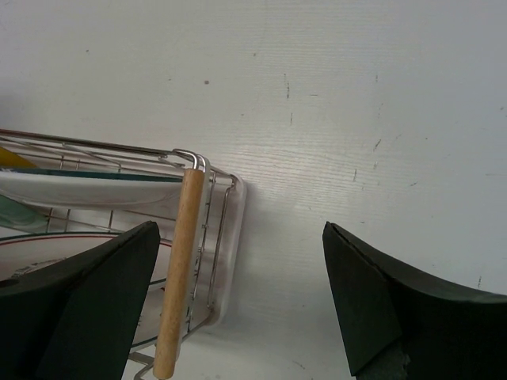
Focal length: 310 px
> How is the wooden handle positioned relative to the gripper's fingertips? Answer with x, y, z in cm, where the camera axes are x right, y down, z forward.
(-4.6, 4.5, 6.1)
